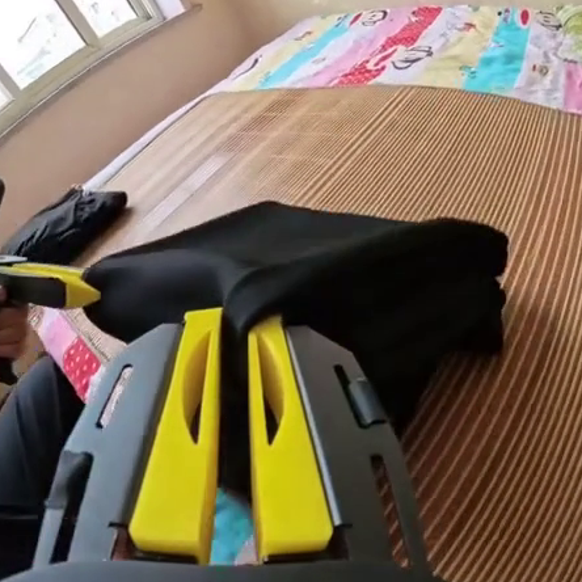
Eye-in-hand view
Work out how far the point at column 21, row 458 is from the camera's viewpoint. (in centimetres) 43.6 cm
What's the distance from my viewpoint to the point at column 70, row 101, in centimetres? 128.5 cm
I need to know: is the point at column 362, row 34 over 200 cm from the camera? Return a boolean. false
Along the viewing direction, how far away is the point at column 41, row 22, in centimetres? 118.6 cm
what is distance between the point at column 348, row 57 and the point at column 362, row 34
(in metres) 0.232 m
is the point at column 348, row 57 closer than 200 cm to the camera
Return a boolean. true
